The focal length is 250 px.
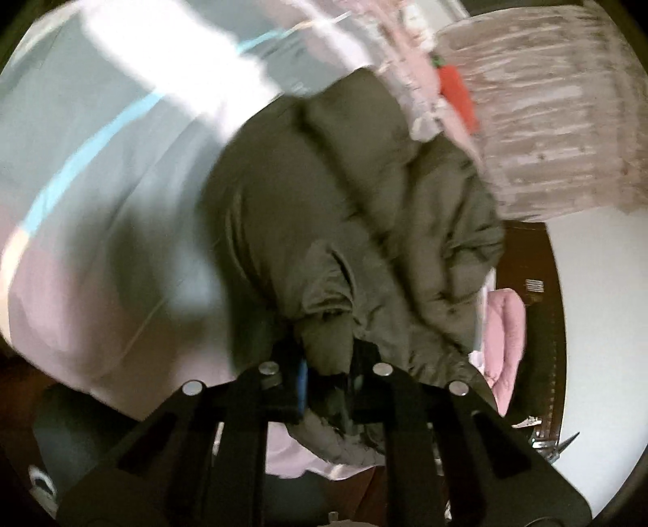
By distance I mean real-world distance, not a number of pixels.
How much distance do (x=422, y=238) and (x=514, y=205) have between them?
77.73 inches

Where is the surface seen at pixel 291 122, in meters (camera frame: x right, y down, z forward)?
(-0.029, -0.121, 0.198)

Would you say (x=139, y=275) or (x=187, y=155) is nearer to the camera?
(x=139, y=275)

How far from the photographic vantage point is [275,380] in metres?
0.078

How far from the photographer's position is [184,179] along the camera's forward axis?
0.508 feet

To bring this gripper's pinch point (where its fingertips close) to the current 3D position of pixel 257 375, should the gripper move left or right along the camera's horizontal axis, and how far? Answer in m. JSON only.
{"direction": "left", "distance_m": 0.023}

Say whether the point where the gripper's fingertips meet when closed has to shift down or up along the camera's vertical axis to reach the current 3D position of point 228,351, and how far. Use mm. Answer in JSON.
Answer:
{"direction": "down", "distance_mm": 33}

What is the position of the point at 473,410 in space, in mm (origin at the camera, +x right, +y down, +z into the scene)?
(46, 47, 56)

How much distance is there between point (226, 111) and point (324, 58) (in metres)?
0.261

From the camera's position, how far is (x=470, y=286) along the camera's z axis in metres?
0.278

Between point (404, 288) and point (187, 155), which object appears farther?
point (404, 288)

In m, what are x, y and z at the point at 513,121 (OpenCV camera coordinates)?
(1.233, -0.890, 1.080)

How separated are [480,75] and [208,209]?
1.667 meters

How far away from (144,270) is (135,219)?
34 mm

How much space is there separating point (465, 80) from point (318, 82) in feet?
4.612

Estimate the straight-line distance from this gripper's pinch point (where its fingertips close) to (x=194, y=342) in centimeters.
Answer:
9.2

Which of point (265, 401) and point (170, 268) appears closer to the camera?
point (265, 401)

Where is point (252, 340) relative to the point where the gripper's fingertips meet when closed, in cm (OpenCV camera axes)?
(-5.5, 2.9, 4.7)

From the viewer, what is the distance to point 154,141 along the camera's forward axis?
0.445 ft

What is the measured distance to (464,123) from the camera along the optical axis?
1.151 m

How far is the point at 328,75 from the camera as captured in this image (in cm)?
31.7

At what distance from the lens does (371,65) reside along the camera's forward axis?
47.3 cm

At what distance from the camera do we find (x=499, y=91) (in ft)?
3.205

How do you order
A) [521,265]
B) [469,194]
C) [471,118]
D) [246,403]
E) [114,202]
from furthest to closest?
[521,265] > [471,118] > [469,194] > [114,202] > [246,403]

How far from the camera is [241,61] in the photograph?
200 mm

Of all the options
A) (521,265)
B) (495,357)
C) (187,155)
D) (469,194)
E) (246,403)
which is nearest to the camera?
(246,403)

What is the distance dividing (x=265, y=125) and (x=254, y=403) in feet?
0.668
